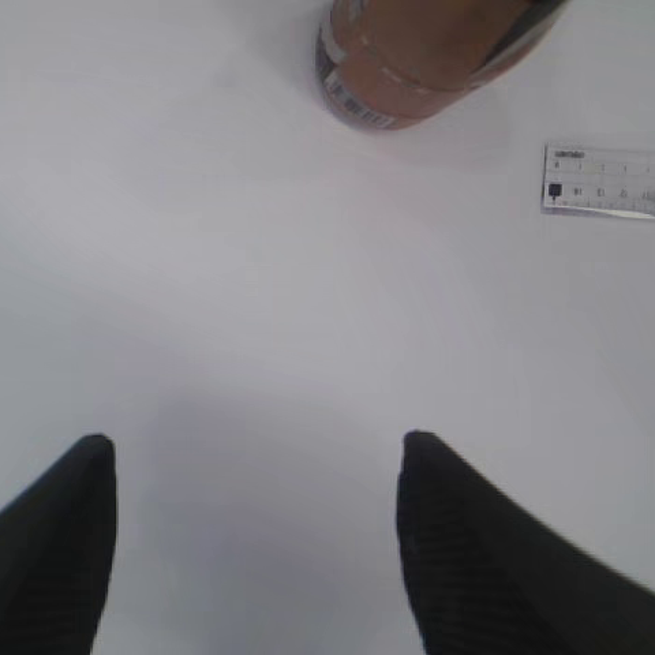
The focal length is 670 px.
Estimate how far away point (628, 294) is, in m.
0.294
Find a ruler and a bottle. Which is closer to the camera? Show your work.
Ruler: at (587, 180), depth ≈ 28.8 cm
Bottle: at (396, 60), depth ≈ 20.5 cm
Depths: 20.5 < 28.8
Closer to the camera: bottle
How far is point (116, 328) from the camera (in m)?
0.260
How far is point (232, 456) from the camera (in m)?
0.269
